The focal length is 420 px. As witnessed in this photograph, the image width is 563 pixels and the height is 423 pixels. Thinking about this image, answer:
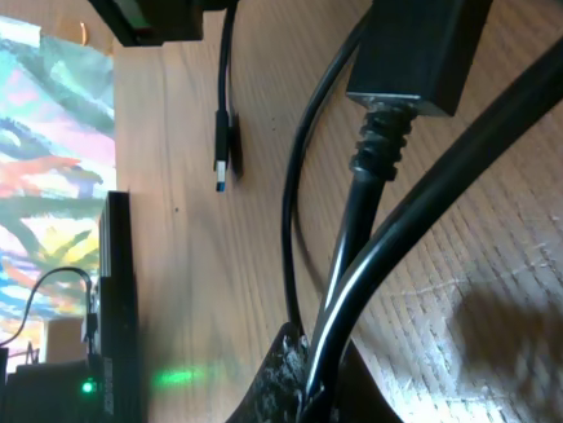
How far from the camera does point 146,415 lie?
13.05 inches

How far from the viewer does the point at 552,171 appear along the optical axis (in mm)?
81

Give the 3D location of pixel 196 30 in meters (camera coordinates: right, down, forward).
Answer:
(-0.024, -0.052, 0.123)

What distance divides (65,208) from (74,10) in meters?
0.53

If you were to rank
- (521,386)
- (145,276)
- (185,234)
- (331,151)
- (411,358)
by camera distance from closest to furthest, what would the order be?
1. (521,386)
2. (411,358)
3. (331,151)
4. (185,234)
5. (145,276)

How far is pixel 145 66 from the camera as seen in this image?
1.495 feet

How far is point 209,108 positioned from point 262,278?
12.7cm

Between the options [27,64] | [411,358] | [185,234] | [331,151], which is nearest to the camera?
[411,358]

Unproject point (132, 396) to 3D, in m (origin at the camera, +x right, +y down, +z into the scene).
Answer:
(-0.120, 0.149, 0.343)

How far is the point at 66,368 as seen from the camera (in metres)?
0.35

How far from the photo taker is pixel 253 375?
0.18 metres

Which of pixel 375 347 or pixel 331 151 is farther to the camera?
pixel 331 151

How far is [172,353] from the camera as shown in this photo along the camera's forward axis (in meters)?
0.29

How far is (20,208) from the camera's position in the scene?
3.299ft

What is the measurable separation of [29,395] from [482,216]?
1.210ft

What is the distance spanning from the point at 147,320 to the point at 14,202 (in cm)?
81.3

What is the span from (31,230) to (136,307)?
0.85 m

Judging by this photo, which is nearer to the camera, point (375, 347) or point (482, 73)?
point (482, 73)

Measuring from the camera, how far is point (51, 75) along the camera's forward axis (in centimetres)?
74.7

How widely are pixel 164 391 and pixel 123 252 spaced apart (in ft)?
0.56

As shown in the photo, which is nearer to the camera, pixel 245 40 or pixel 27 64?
pixel 245 40

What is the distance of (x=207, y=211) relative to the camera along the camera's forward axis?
0.825 feet

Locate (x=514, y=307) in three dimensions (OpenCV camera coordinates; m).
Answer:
(0.049, 0.020, 0.085)
